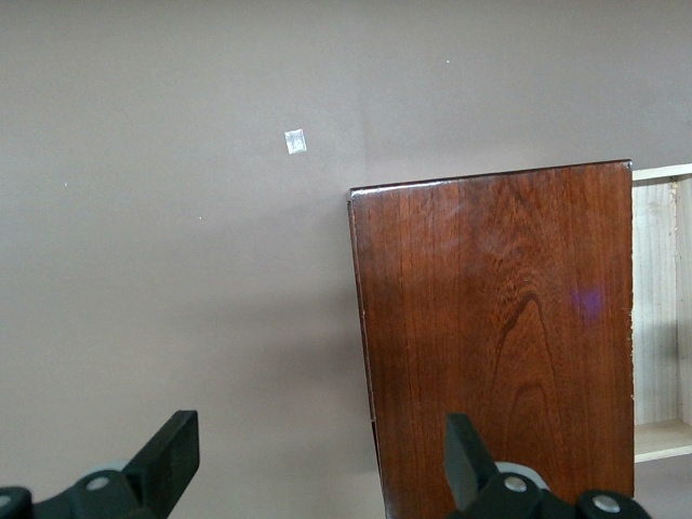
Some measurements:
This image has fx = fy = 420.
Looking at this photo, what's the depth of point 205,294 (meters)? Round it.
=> I'd say 0.59 m.
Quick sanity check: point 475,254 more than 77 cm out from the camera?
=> Nope
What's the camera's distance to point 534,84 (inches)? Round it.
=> Estimated at 22 in.
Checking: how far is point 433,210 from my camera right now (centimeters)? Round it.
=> 37 cm or so.
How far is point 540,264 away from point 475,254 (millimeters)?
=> About 62 mm apart.
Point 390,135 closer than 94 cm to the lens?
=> Yep
